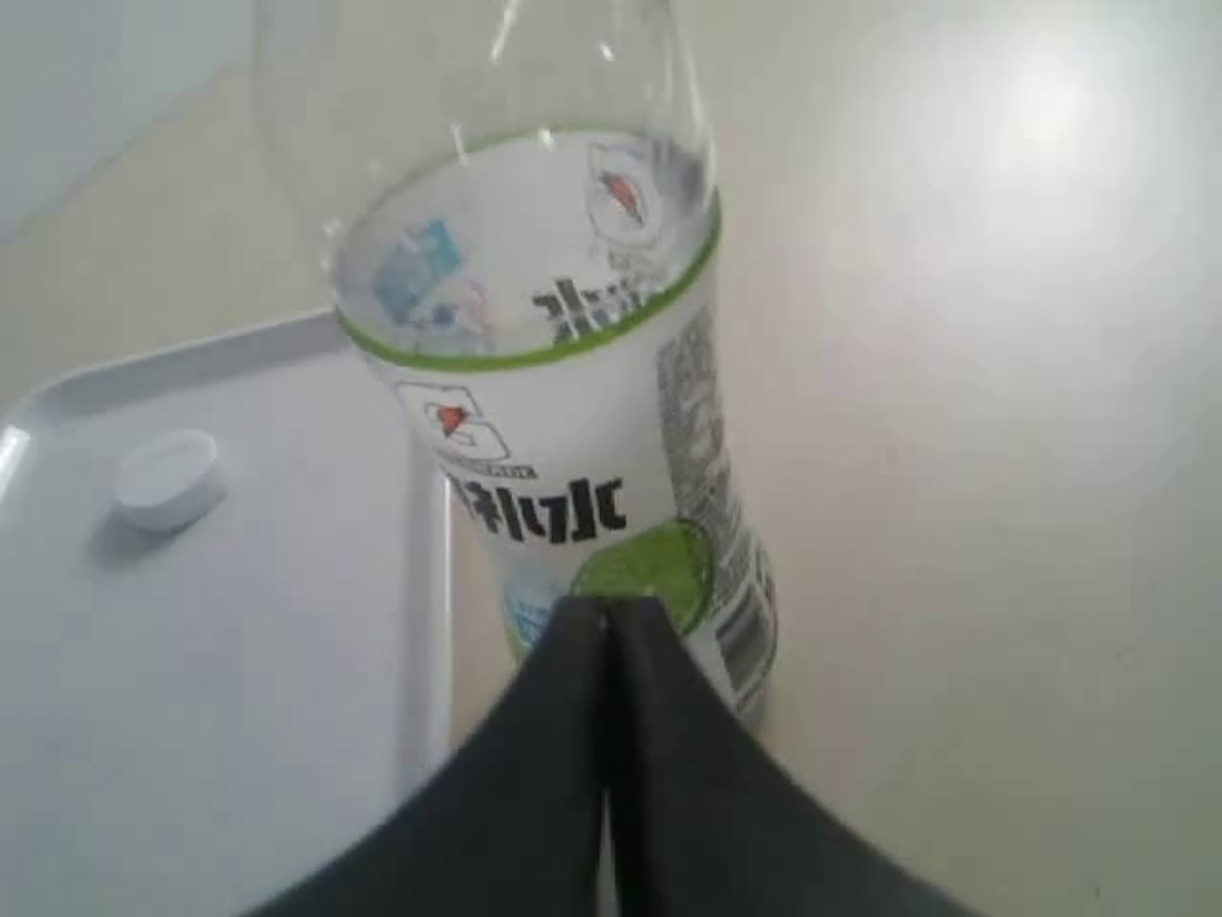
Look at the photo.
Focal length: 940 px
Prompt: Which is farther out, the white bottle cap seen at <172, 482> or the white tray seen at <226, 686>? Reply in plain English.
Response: Out of the white bottle cap seen at <172, 482> and the white tray seen at <226, 686>, the one further from the camera is the white bottle cap.

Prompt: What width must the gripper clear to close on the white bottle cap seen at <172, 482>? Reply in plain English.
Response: From the image, the width of the white bottle cap seen at <172, 482> is estimated at 0.039 meters.

